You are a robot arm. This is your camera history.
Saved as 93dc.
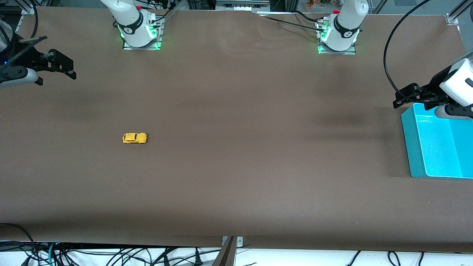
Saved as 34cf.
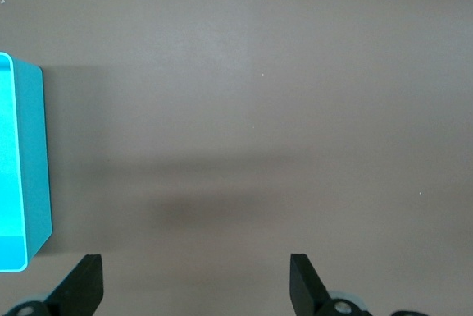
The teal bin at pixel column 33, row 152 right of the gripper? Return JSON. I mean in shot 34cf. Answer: {"result": false}
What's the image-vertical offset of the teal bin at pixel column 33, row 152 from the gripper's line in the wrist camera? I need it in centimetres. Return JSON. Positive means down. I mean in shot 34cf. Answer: {"down_cm": -1.3}
